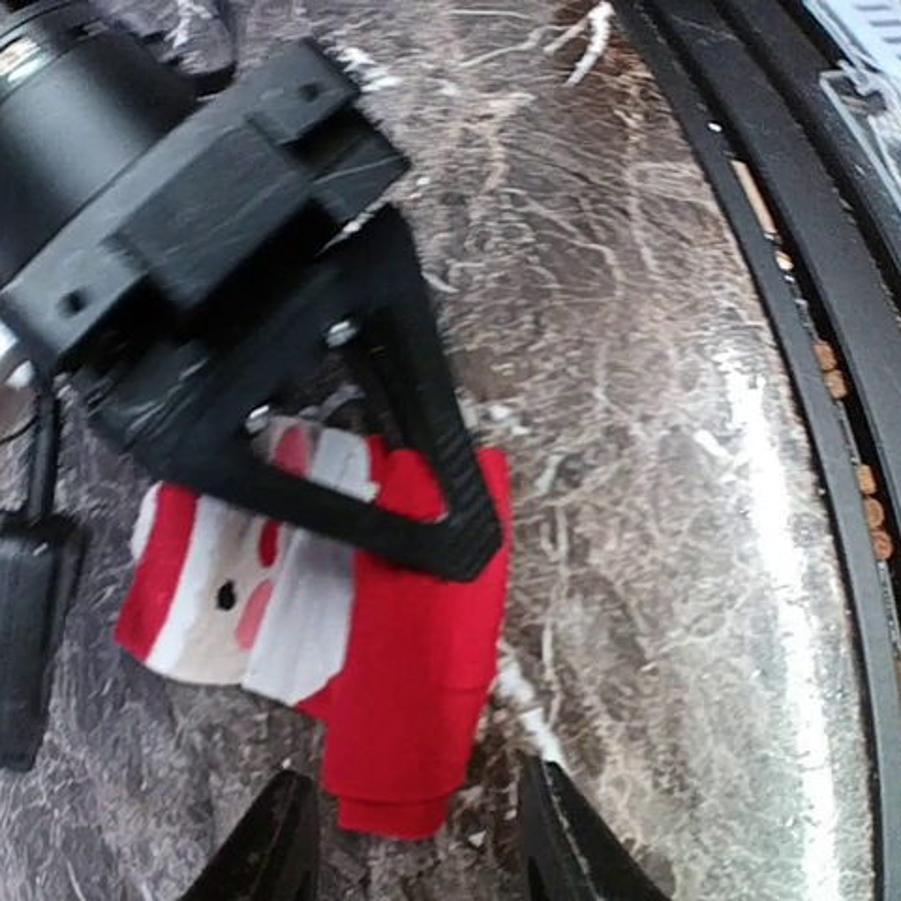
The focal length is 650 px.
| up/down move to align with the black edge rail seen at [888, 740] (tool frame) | down: 2 cm |
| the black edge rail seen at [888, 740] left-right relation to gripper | right |
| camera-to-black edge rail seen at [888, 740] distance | 11 cm |
